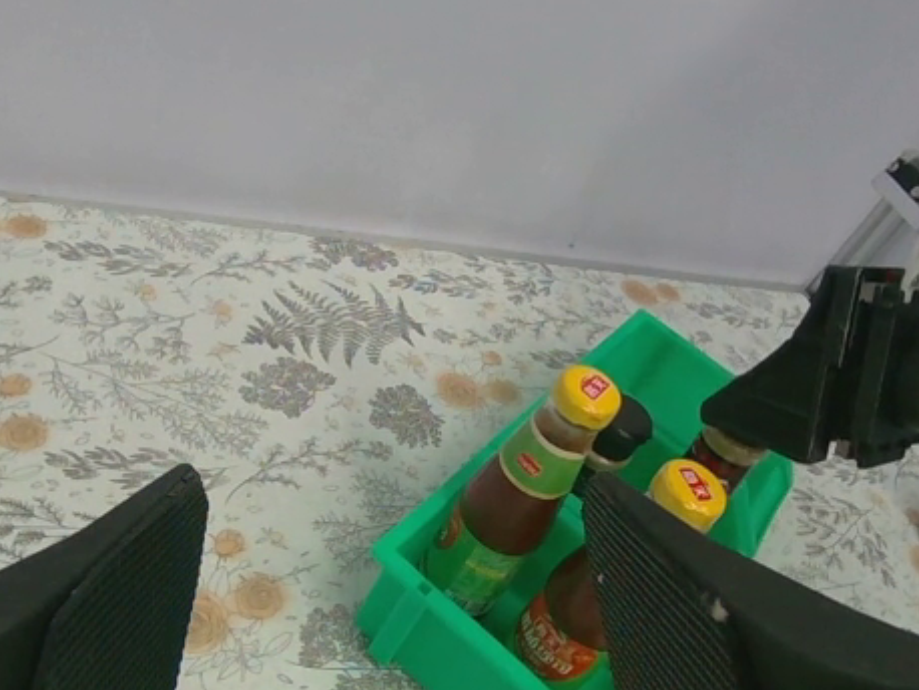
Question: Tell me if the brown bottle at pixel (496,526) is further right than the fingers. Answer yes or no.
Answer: Yes.

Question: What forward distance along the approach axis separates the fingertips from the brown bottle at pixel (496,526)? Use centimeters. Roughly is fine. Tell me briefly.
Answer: Around 15 cm forward.

